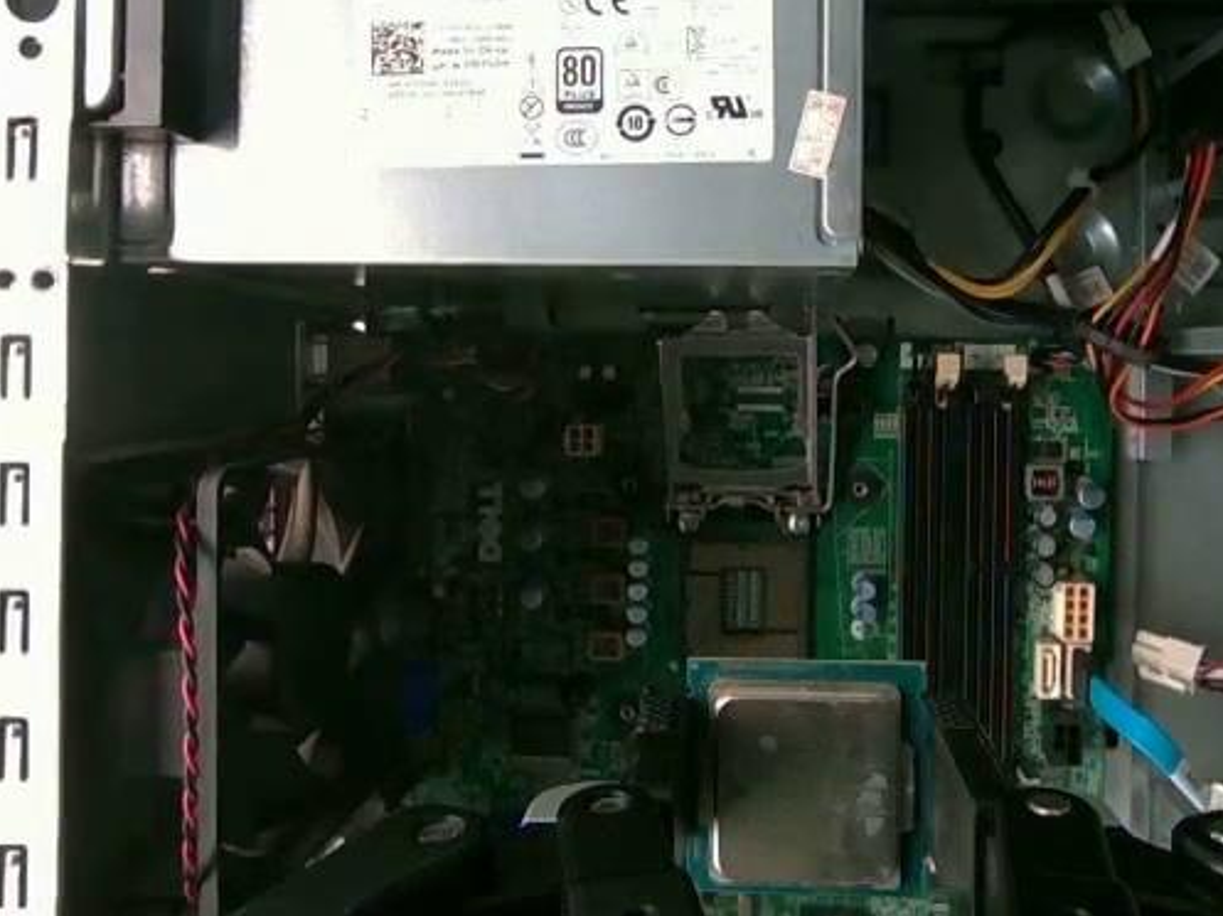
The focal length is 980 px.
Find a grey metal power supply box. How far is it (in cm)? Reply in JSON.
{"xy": [532, 48], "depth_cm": 17.8}
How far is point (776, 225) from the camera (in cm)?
17.6
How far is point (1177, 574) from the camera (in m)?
0.32
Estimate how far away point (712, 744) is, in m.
0.15
